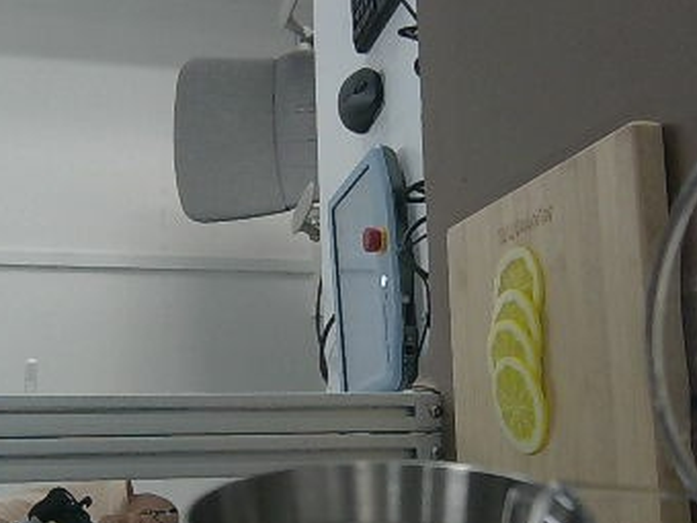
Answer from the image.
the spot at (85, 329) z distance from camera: 260 cm
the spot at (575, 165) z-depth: 54 cm
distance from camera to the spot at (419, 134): 112 cm
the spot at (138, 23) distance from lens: 285 cm
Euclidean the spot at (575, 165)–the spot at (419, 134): 59 cm
